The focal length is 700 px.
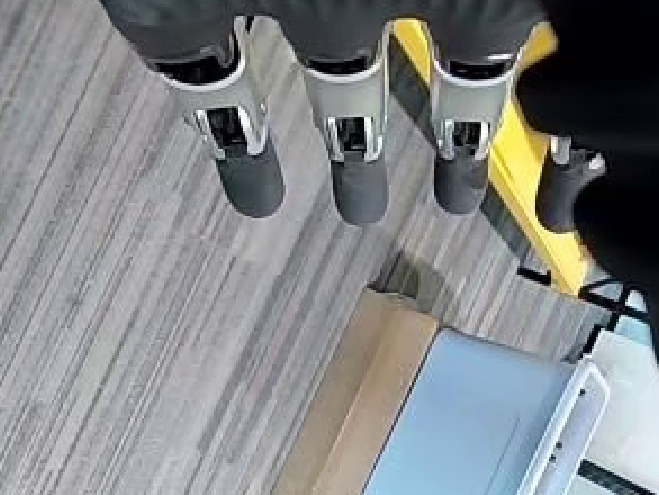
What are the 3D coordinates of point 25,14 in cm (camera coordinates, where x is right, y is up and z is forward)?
(-23.3, 17.6, 60.9)

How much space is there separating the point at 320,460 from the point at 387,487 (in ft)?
0.384

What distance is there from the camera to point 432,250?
1.238m

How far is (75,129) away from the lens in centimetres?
67.0

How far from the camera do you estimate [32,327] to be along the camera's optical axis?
0.688m

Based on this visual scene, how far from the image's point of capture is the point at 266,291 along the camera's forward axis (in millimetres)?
925

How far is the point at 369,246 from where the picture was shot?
108.1 cm

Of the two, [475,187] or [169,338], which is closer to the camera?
[475,187]

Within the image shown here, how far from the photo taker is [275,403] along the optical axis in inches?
39.65

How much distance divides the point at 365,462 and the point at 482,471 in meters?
0.181

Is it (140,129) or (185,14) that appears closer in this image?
(185,14)

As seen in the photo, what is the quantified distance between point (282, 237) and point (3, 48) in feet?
1.294

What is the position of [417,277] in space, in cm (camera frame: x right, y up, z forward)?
(15.4, -5.4, 122.4)

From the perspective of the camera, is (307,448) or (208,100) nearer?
(208,100)

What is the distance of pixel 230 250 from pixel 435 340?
368 mm

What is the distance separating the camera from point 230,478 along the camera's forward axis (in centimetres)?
97.1

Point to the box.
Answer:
[455, 457]

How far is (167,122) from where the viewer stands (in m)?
0.741
